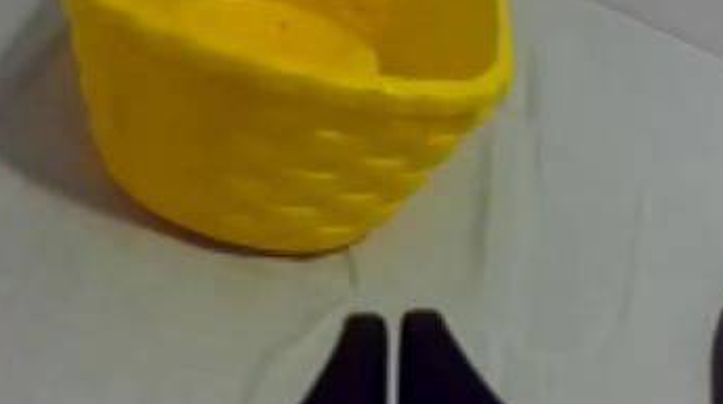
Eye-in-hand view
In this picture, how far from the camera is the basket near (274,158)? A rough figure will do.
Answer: I'd estimate 32 cm.
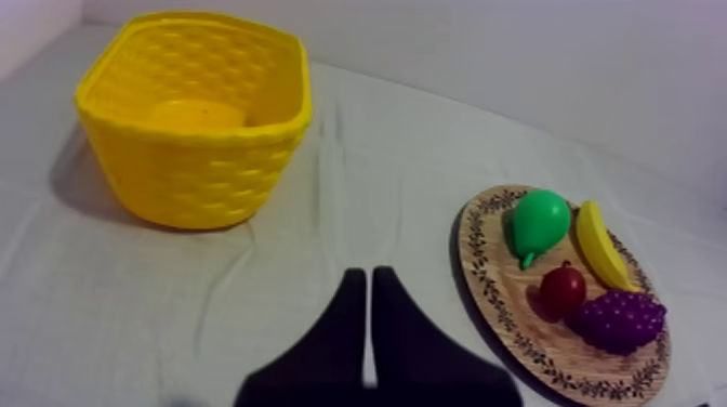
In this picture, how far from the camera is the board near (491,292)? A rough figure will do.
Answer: I'd estimate 39 cm.
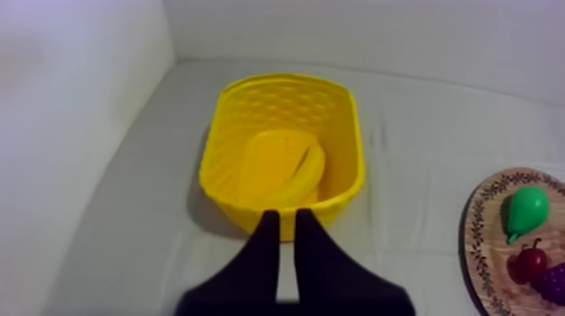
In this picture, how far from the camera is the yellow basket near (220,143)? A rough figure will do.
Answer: I'd estimate 44 cm.
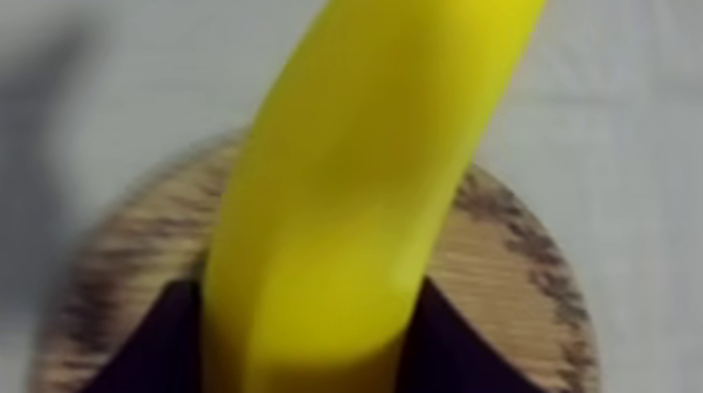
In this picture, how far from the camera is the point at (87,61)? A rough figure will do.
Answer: I'd estimate 39 cm.
